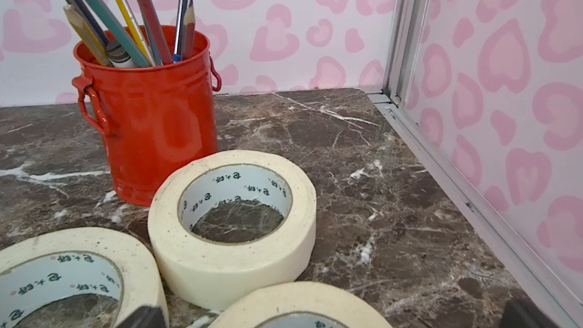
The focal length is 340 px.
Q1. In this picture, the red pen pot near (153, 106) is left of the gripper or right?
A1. left

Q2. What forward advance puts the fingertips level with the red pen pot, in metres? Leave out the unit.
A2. 0.161

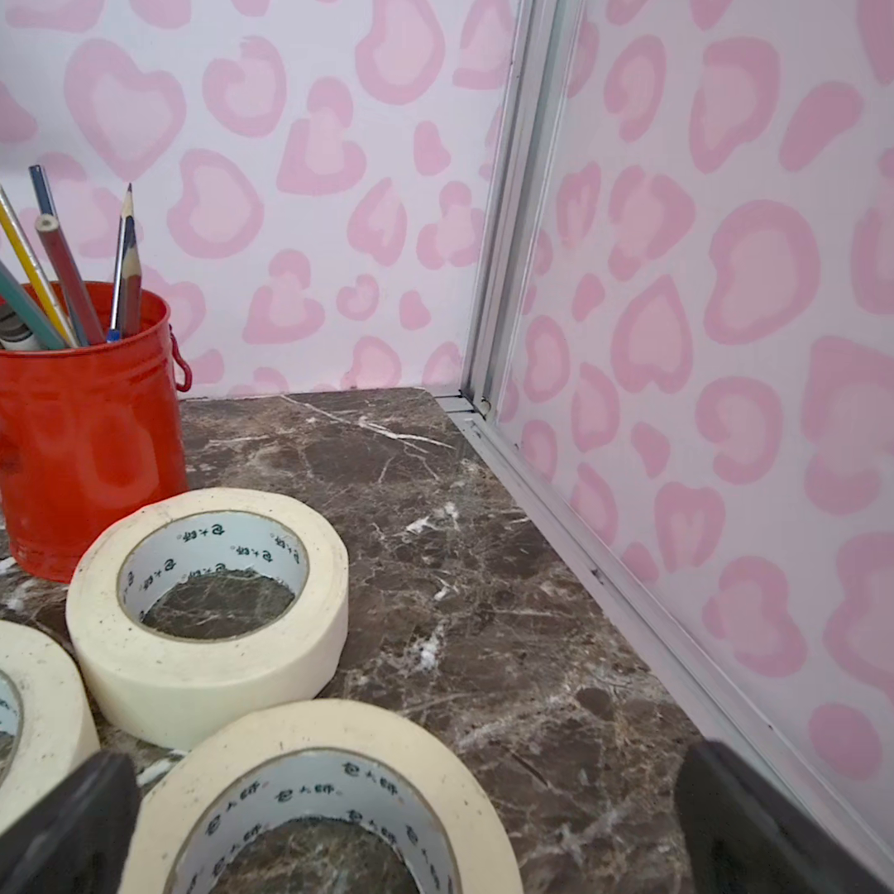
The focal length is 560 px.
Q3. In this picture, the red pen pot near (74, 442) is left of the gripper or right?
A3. left

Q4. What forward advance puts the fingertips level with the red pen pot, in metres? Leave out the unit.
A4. 0.157

